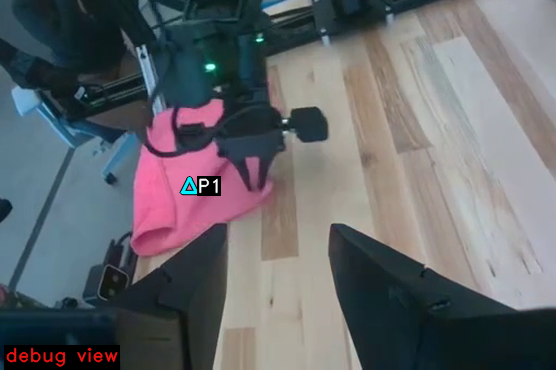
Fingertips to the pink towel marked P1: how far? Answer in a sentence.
The fingertips are 43.1cm from the pink towel marked P1.
